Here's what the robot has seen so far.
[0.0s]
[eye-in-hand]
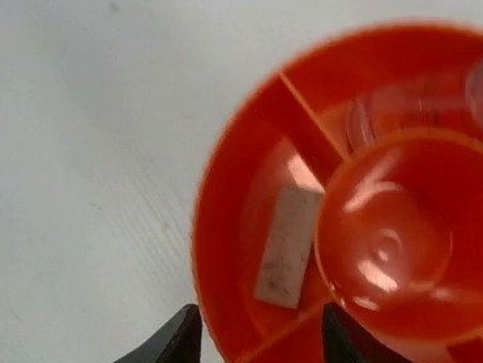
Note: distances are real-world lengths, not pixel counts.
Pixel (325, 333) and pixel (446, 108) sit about 8.9 cm from each other.
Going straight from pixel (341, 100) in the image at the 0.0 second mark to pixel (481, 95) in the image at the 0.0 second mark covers 5.7 cm.
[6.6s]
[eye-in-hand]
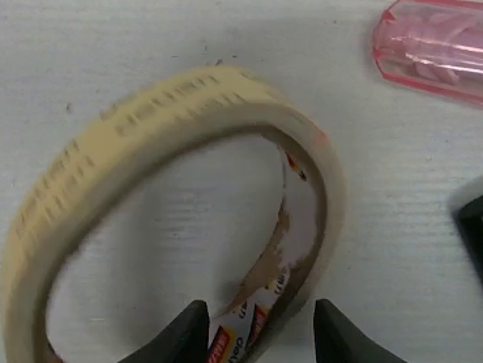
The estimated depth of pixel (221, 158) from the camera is 14.7 cm.
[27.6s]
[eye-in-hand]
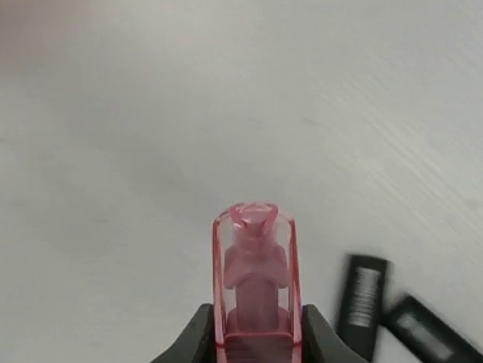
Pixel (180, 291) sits 31.3 cm from the camera.
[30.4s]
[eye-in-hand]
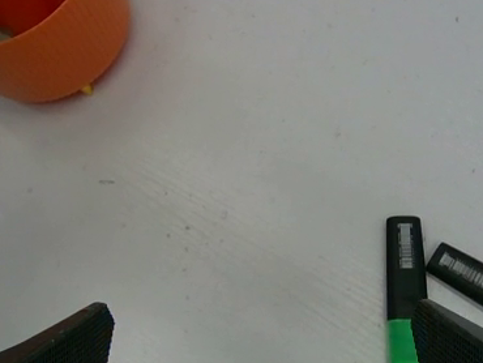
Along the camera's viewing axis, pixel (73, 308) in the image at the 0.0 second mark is 28.5 cm out.
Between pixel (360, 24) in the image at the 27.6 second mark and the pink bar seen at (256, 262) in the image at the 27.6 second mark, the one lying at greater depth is pixel (360, 24) in the image at the 27.6 second mark.
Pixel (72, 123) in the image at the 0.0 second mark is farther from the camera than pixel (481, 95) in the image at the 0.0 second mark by 14.2 cm.
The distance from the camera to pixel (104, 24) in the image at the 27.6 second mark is 32.1 cm.
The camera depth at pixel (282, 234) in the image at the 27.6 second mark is 12.8 cm.
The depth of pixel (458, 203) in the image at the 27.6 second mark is 29.5 cm.
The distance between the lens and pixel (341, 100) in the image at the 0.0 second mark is 20.5 cm.
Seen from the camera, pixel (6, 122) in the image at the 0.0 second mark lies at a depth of 31.3 cm.
